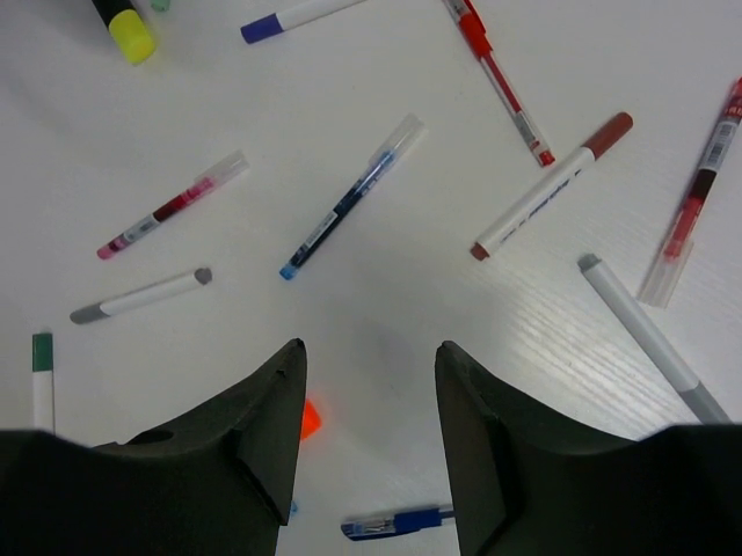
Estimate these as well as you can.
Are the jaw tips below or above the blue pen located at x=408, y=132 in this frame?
Below

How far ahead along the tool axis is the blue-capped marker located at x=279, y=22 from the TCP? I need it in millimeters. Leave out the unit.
278

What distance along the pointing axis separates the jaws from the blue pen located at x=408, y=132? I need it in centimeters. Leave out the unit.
19.6

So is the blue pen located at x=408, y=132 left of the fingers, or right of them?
right

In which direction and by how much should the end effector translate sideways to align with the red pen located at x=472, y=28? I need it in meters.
right by 0.066

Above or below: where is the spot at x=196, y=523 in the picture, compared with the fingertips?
Below

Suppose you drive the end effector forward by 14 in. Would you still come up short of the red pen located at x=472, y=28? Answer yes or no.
No

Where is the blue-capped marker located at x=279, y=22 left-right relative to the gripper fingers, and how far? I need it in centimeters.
left by 6.7

